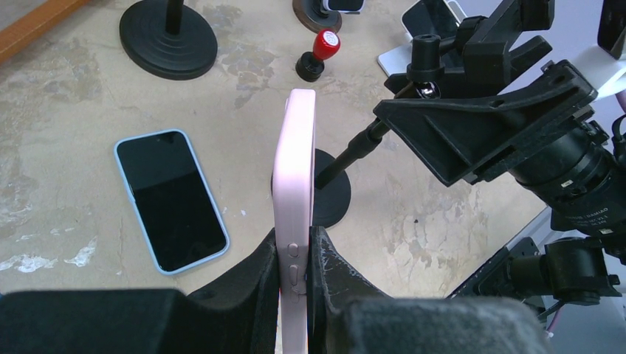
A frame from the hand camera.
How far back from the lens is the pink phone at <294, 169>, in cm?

9.7 cm

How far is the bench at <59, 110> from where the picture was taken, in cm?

31.9 cm

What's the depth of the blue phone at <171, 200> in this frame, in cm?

32.9 cm

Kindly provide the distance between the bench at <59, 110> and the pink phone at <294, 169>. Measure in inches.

13.6 in

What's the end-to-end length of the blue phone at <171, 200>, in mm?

150 mm

